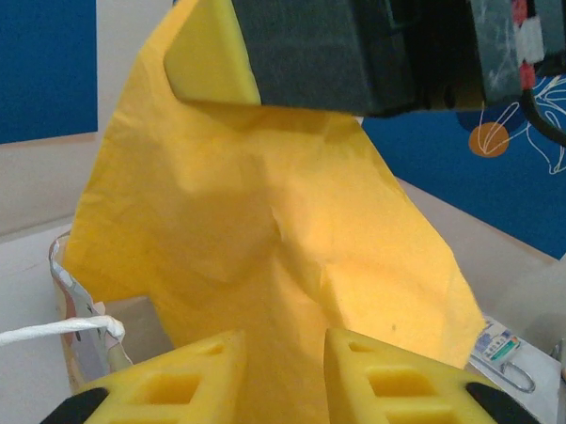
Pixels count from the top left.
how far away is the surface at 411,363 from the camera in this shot Roughly 0.071 m.
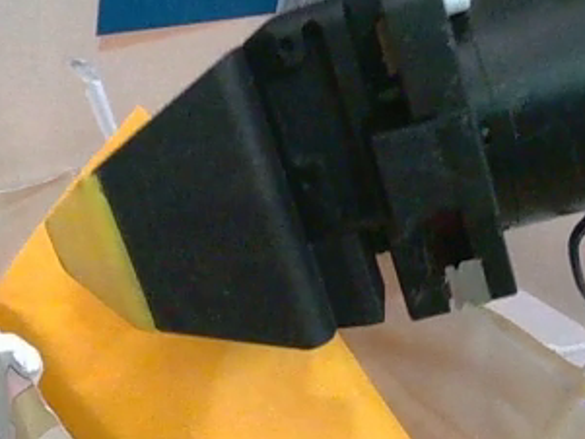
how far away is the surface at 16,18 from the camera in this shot Roughly 0.639 m.
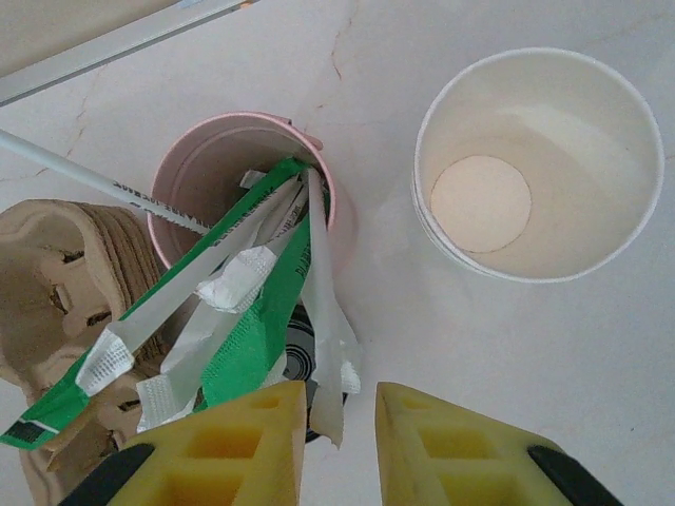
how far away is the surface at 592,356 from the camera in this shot Roughly 0.278 m.
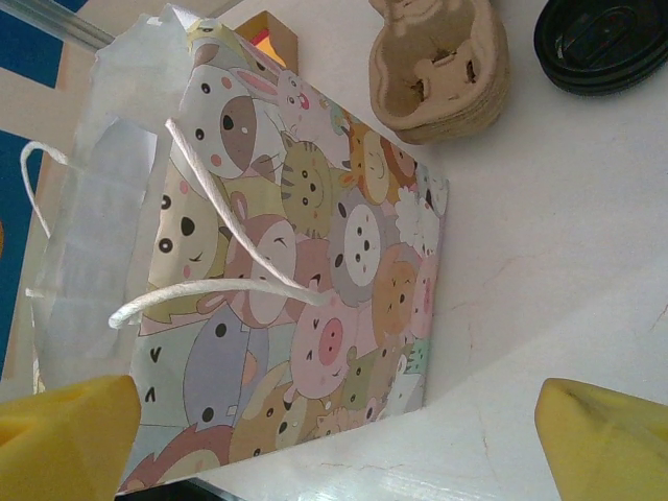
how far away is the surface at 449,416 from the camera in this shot Roughly 0.339 m.
